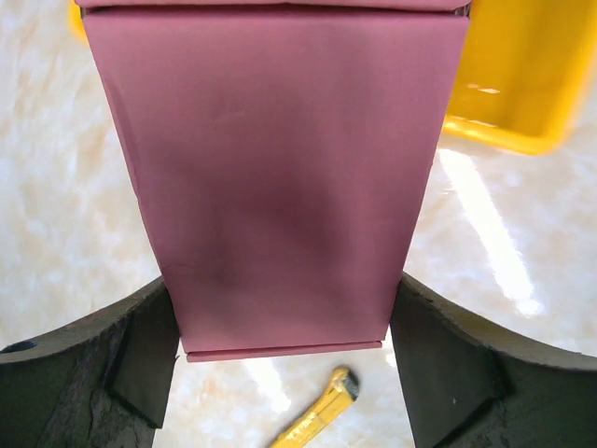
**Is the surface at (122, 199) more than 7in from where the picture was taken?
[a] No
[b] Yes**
b

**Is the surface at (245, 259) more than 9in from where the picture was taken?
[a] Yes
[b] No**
b

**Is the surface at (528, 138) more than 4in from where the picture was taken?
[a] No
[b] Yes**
b

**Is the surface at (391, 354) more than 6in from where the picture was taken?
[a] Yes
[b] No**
a

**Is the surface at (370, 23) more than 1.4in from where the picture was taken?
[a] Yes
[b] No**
a

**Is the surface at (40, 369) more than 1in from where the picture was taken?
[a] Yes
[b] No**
a

